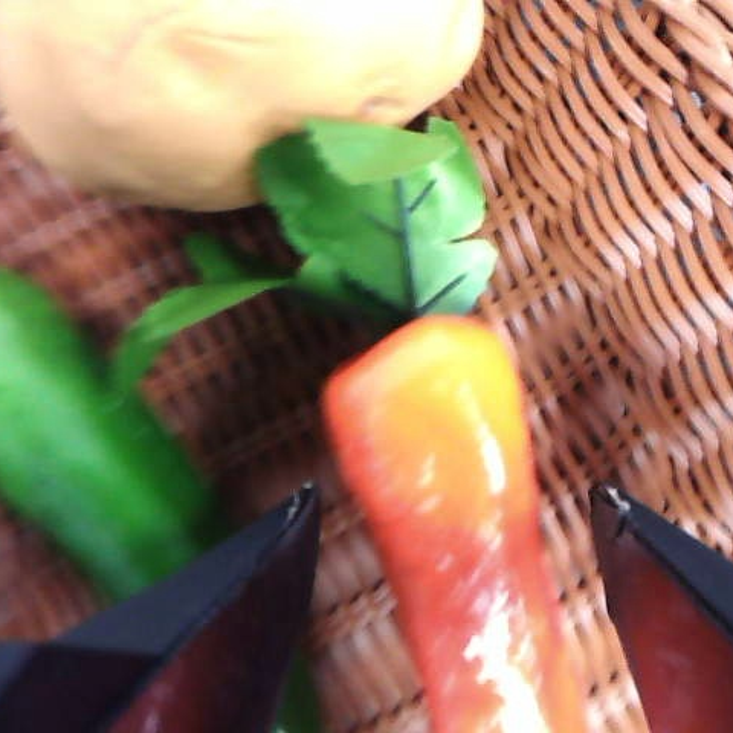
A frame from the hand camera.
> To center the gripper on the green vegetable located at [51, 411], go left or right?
left
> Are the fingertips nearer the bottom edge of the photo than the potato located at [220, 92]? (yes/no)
yes
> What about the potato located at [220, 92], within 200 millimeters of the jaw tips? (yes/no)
yes
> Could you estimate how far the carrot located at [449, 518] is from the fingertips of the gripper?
about 0.011 meters
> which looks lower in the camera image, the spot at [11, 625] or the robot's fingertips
the spot at [11, 625]
